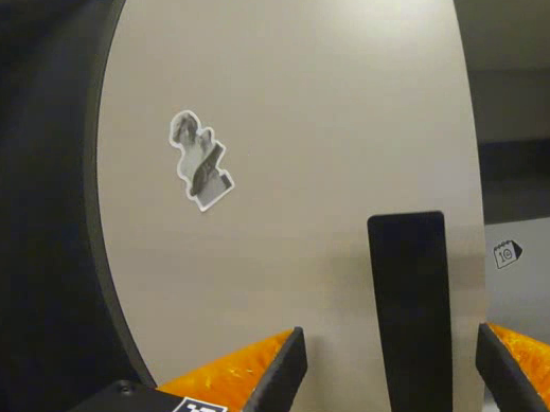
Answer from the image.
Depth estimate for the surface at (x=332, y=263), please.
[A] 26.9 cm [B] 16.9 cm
[B] 16.9 cm
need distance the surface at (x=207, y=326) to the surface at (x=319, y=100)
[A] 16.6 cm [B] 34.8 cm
[A] 16.6 cm
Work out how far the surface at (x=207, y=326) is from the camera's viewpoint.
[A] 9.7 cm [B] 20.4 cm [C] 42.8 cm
[B] 20.4 cm
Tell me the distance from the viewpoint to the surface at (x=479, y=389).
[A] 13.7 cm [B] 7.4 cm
[A] 13.7 cm
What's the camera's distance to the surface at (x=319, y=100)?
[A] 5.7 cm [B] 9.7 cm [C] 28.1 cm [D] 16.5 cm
[D] 16.5 cm
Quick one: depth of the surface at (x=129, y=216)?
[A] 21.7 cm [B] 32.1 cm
[A] 21.7 cm
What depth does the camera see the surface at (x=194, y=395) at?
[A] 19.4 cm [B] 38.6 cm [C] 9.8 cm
[C] 9.8 cm
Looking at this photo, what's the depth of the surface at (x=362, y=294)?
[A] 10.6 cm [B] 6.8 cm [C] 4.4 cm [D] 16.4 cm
[D] 16.4 cm
